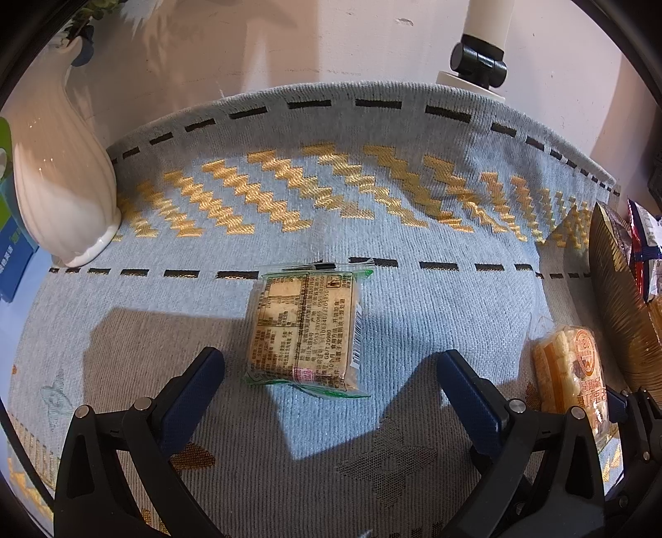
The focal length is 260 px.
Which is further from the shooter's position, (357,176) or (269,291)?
(357,176)

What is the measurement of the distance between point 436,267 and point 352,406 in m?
0.089

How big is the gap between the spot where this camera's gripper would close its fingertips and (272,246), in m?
0.069

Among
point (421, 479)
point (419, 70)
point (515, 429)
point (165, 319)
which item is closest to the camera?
point (515, 429)

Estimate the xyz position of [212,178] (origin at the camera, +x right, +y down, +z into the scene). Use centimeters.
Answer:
(-8.8, -7.3, 16.8)

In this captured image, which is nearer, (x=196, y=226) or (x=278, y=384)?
(x=278, y=384)

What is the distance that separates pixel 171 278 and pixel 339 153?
13.5 centimetres

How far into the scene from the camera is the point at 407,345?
114 millimetres

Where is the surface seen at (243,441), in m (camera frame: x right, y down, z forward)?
(-0.038, 0.073, 0.090)

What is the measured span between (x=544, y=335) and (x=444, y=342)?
3.67 inches

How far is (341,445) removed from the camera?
0.093 meters

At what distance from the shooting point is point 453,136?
0.120m

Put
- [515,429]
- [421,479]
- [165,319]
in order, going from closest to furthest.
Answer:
1. [515,429]
2. [421,479]
3. [165,319]

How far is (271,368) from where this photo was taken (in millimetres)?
96

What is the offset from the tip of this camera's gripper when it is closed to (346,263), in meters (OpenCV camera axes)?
(0.009, -0.041, 0.004)

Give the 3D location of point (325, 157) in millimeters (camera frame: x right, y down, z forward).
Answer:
(-2, -78, 157)

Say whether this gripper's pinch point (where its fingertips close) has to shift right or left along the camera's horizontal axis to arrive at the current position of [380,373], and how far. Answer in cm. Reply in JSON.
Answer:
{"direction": "right", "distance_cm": 2.4}

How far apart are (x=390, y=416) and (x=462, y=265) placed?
98 mm

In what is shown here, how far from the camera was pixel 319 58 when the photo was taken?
15.0cm

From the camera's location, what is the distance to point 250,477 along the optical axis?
8.0cm

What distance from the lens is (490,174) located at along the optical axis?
13.6 cm

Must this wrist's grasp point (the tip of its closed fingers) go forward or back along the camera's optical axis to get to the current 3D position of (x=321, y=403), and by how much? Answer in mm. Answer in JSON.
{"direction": "back", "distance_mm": 26}

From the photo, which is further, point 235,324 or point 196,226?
point 196,226

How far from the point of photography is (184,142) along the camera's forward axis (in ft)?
0.488

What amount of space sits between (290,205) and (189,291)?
85 mm

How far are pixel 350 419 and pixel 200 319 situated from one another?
0.092 metres

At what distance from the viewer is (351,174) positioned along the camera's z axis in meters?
0.163
